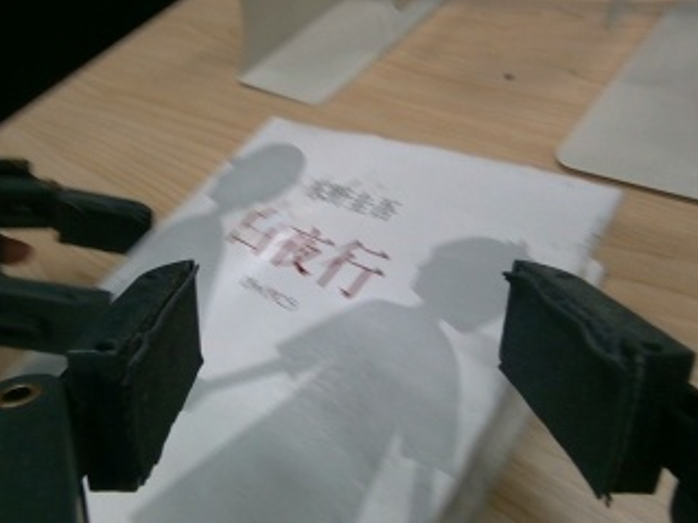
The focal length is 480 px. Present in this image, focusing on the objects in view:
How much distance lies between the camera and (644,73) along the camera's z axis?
225mm

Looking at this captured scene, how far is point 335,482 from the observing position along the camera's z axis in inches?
4.13

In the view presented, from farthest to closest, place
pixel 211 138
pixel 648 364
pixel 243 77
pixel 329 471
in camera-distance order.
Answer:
1. pixel 243 77
2. pixel 211 138
3. pixel 329 471
4. pixel 648 364

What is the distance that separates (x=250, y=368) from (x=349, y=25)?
0.294 metres

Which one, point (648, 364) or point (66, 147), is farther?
point (66, 147)

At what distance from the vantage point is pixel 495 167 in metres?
0.154

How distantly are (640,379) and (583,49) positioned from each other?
0.779 feet

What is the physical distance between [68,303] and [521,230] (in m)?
0.126

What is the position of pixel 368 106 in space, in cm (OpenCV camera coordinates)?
(1.1, -8.9, 27.3)

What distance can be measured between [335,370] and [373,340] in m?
0.013

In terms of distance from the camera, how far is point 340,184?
17.0 cm

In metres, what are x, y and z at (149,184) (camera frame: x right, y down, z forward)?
(-0.124, -0.048, 0.286)

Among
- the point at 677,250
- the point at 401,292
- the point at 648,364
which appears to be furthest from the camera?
the point at 677,250

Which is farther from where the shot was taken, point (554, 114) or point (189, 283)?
point (554, 114)

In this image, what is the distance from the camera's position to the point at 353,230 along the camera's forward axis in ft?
0.504

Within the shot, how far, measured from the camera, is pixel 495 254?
0.438 feet

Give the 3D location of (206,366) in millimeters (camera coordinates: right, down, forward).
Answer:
(-41, 30, 134)

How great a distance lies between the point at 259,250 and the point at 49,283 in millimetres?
64

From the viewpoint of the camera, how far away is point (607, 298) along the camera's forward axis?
8.2 cm

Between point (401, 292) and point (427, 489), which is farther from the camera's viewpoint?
point (401, 292)

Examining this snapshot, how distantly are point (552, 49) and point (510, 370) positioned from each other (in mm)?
215

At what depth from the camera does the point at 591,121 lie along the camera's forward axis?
0.701 feet

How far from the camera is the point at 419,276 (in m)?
0.135
